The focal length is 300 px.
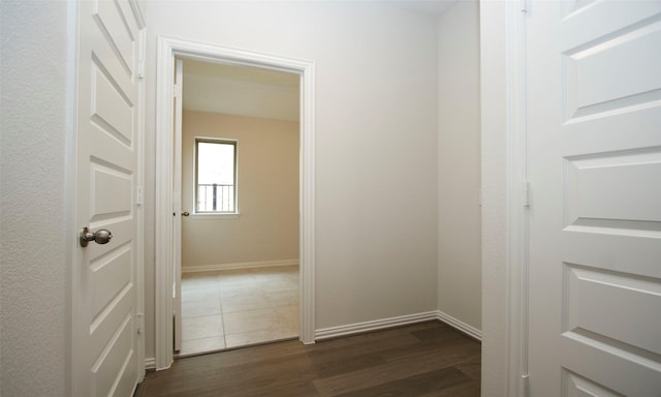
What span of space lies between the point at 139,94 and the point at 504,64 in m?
1.95

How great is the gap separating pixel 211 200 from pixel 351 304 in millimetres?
3659

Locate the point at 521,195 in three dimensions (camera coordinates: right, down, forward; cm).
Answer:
(82, -1, 127)

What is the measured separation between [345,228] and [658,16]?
6.38ft

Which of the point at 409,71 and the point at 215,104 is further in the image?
the point at 215,104

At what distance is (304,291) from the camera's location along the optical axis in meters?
2.30

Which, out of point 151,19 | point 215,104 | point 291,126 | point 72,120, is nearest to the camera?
point 72,120

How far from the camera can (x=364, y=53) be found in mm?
2527

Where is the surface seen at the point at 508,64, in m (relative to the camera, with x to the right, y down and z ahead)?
(0.79, -0.59, 1.31)

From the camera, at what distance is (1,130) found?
622 millimetres

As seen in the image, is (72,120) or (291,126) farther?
(291,126)

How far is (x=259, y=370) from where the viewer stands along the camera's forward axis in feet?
6.31

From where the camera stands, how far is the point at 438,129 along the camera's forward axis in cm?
280

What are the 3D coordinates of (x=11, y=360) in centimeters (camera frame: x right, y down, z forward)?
(-69, 35, 64)

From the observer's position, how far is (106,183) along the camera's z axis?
4.05 feet

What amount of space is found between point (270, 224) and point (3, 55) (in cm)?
481

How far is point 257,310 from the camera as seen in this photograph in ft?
9.89

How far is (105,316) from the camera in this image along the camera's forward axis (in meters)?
1.23

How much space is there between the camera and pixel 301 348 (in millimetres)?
2211

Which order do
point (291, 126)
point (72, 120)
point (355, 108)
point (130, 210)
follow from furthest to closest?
1. point (291, 126)
2. point (355, 108)
3. point (130, 210)
4. point (72, 120)

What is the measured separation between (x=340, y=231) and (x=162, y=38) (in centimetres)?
184

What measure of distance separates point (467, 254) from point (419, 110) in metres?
1.35

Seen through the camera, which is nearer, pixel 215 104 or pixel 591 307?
pixel 591 307
